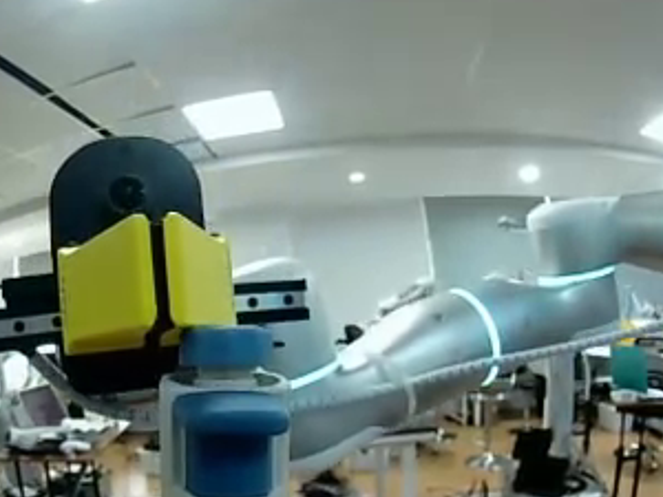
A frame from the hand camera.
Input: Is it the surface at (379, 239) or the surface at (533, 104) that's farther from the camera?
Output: surface at (379, 239)
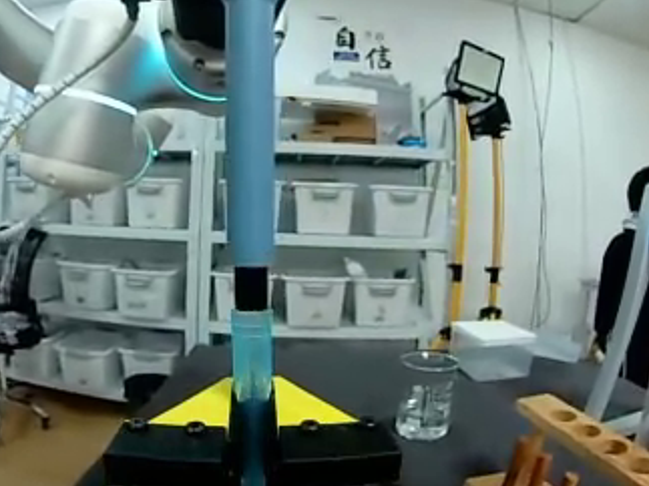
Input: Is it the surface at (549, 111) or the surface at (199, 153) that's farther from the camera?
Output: surface at (549, 111)
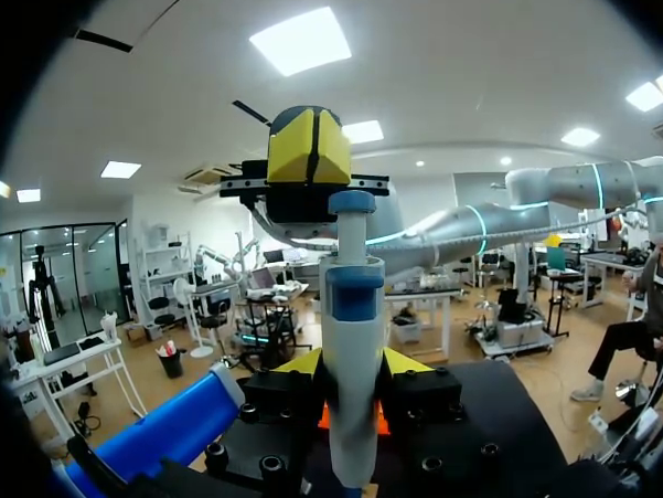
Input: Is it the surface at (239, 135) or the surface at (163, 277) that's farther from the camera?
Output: surface at (163, 277)
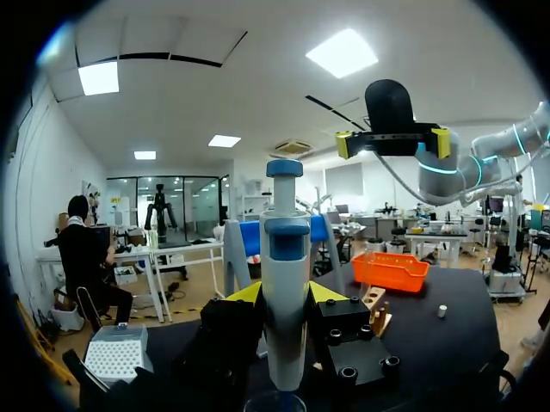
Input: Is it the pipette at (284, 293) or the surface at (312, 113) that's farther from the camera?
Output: surface at (312, 113)
